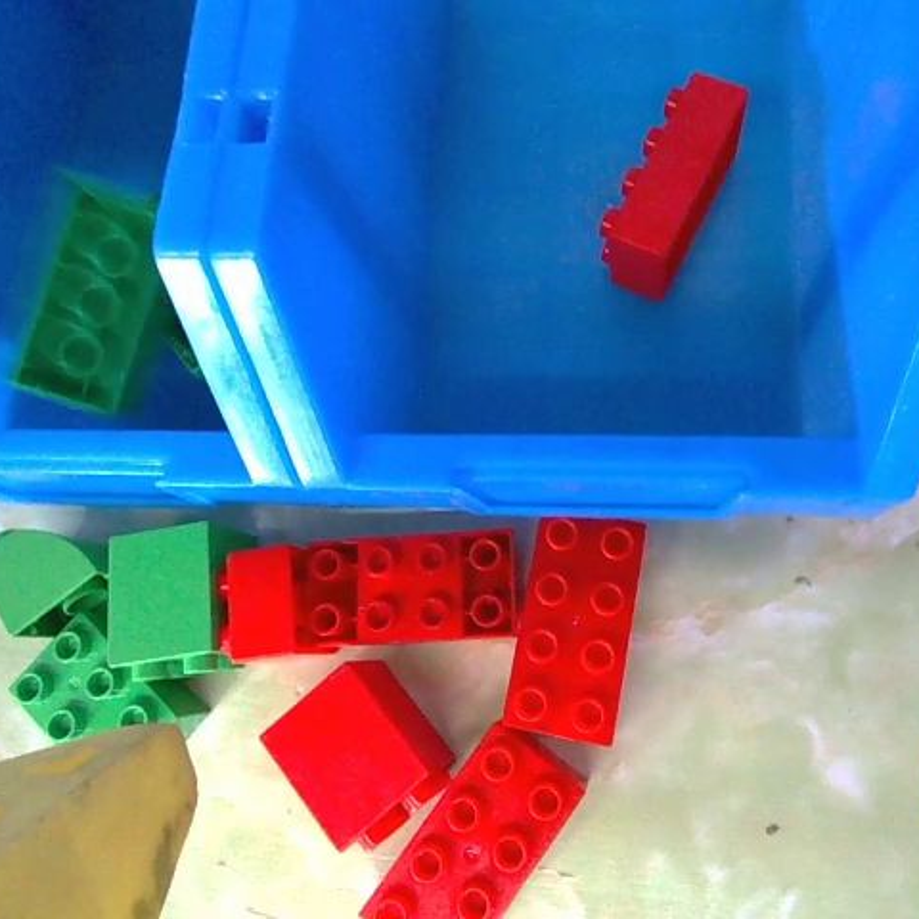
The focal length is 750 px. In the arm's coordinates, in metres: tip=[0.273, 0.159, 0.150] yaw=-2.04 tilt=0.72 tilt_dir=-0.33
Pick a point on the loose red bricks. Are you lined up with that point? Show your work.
Loose red bricks: pixel (577, 628)
Where the gripper would land if lowered vertically: (612, 707)
Error right in the picture ≈ -0.009 m
Error up in the picture ≈ 0.022 m
Picture right, in the arm's axes = (cos(yaw), sin(yaw)) = (cos(-2.04), sin(-2.04)) = (-0.452, -0.892)
Picture up, in the arm's axes = (-sin(yaw), cos(yaw)) = (0.892, -0.452)
Move = error right · picture right + error up · picture up = -0.009 · (-0.452, -0.892) + 0.022 · (0.892, -0.452) = (0.024, -0.002) m
New position = tip + move = (0.273, 0.159) + (0.024, -0.002) = (0.297, 0.157) m
Length of the move = √(0.024² + (-0.002)²) = 0.024 m
Lined up (within 0.02 m)? 0.024 ≥ 0.02, so no
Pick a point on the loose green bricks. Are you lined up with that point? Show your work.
Loose green bricks: pixel (159, 594)
Where the gripper would land if lowered vertically: (612, 707)
Error right in the picture ≈ -0.129 m
Error up in the picture ≈ 0.034 m
Picture right, in the arm's axes = (cos(yaw), sin(yaw)) = (cos(-2.04), sin(-2.04)) = (-0.452, -0.892)
Picture up, in the arm's axes = (-sin(yaw), cos(yaw)) = (0.892, -0.452)
Move = error right · picture right + error up · picture up = -0.129 · (-0.452, -0.892) + 0.034 · (0.892, -0.452) = (0.089, 0.100) m
New position = tip + move = (0.273, 0.159) + (0.089, 0.100) = (0.362, 0.259) m
Length of the move = √(0.089² + 0.100²) = 0.134 m
Lined up (within 0.02 m)? 0.134 ≥ 0.02, so no
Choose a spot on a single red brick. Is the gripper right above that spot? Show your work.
Single red brick: pixel (674, 182)
Where the gripper would land if lowered vertically: (612, 707)
Error right in the picture ≈ 0.027 m
Error up in the picture ≈ 0.153 m
Picture right, in the arm's axes = (cos(yaw), sin(yaw)) = (cos(-2.04), sin(-2.04)) = (-0.452, -0.892)
Picture up, in the arm's axes = (-sin(yaw), cos(yaw)) = (0.892, -0.452)
Move = error right · picture right + error up · picture up = 0.027 · (-0.452, -0.892) + 0.153 · (0.892, -0.452) = (0.124, -0.093) m
New position = tip + move = (0.273, 0.159) + (0.124, -0.093) = (0.397, 0.066) m
Length of the move = √(0.124² + (-0.093)²) = 0.155 m
Lined up (within 0.02 m)? 0.155 ≥ 0.02, so no
